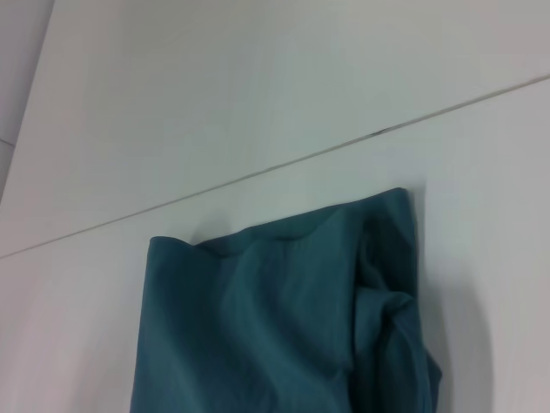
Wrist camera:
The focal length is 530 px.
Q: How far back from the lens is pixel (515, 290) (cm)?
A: Approximately 30.7 cm.
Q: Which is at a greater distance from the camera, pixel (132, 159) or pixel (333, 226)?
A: Pixel (132, 159).
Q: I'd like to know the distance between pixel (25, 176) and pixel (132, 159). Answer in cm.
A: Approximately 29.8 cm.
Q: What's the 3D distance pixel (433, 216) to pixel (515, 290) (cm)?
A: Approximately 7.4 cm.
